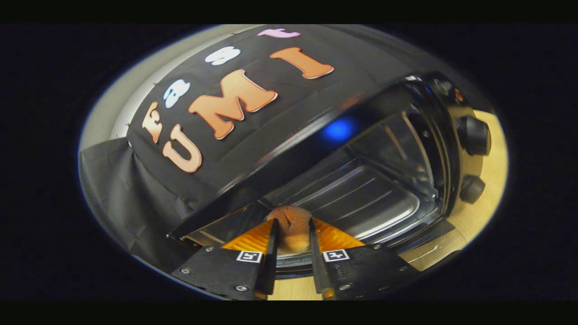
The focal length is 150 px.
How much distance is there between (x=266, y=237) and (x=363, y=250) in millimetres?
78

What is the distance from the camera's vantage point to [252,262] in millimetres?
63

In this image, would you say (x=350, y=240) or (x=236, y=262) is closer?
(x=236, y=262)

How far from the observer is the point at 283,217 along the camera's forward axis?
0.14 metres

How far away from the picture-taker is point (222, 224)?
0.690 ft

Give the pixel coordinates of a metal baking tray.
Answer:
(361,198)

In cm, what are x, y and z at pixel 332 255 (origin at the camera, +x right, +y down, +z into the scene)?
(2.4, 6.3, 7.0)

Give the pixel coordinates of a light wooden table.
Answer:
(490, 180)

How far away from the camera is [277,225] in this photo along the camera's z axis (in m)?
0.13

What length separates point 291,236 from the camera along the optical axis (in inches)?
4.61

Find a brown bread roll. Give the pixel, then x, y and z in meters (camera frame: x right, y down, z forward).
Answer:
(292, 228), at (0.000, 0.068, 0.125)

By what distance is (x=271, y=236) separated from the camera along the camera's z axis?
0.11m

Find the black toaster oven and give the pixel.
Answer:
(289,149)

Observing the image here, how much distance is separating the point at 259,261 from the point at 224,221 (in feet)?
0.63

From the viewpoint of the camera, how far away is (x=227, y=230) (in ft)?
0.68

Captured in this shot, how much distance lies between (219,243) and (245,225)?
79mm

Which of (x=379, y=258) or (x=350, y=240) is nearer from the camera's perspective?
(x=379, y=258)

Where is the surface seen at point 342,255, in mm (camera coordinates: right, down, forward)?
(30, 63, 68)

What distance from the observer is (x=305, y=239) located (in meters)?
0.12

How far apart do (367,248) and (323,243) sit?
1.41 inches

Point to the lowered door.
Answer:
[429,234]
